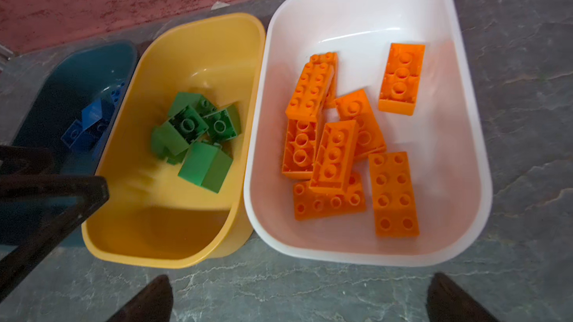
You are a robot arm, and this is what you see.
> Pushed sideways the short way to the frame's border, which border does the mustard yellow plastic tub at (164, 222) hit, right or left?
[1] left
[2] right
1
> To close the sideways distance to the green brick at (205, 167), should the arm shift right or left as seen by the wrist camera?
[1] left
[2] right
1
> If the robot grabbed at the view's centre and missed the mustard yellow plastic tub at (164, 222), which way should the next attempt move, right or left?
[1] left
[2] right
1
